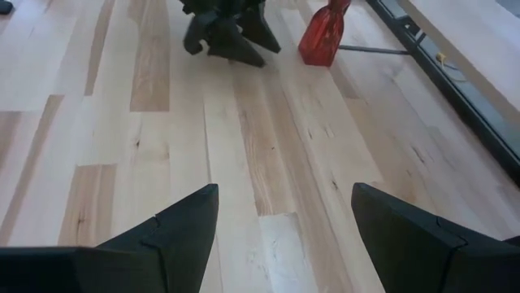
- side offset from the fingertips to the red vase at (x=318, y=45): 8.4 cm right
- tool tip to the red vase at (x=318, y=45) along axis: 36.8 cm
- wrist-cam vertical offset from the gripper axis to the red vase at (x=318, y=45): 6.1 cm up
